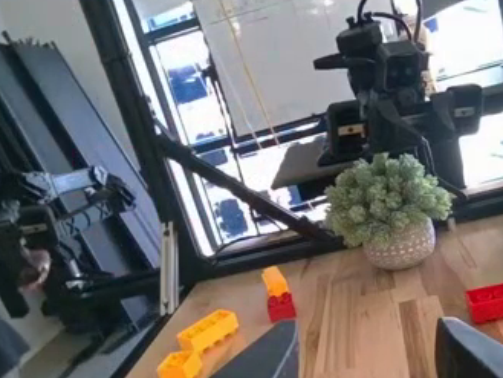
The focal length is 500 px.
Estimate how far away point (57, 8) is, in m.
2.854
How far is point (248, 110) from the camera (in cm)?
320.6
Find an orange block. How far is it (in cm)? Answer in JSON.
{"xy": [202, 335], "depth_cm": 55.1}
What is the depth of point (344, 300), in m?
0.594
